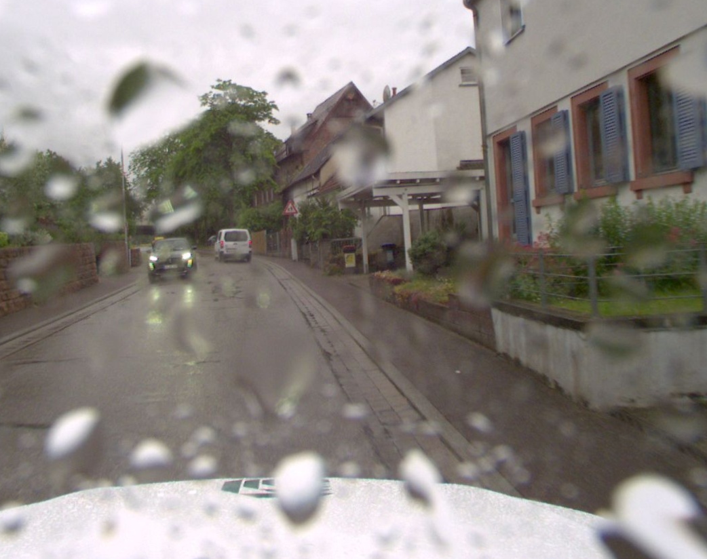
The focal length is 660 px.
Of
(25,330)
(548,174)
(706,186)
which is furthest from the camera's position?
(548,174)

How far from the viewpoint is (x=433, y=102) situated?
26.5 meters

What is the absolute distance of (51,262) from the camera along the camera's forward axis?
55.4 ft

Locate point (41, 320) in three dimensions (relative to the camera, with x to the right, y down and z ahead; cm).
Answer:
(-618, 82, 1236)

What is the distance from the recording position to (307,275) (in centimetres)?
2273

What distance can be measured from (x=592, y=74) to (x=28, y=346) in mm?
9608

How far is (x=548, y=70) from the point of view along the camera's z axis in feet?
39.0

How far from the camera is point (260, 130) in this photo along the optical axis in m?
60.5

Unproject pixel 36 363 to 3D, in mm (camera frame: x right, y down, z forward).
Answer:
(-4010, 1050, 7938)

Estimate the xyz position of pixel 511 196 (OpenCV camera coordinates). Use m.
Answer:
(3.30, -1.80, 14.70)

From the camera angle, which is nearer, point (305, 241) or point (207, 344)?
point (207, 344)

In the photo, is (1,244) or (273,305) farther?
(1,244)

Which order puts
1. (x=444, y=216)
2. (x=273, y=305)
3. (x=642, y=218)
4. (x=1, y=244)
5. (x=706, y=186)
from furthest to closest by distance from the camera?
(x=444, y=216) → (x=1, y=244) → (x=273, y=305) → (x=706, y=186) → (x=642, y=218)

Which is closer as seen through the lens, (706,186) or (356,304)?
(706,186)

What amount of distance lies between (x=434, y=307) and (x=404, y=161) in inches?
661

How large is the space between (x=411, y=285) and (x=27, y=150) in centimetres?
1176

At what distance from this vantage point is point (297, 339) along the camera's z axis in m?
9.37

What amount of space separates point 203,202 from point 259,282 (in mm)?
49524

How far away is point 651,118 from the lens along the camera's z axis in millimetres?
9512

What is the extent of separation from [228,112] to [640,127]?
54.2 meters

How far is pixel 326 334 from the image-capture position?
33.1ft

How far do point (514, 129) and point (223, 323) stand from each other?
720 cm

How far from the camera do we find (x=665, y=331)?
5580 mm
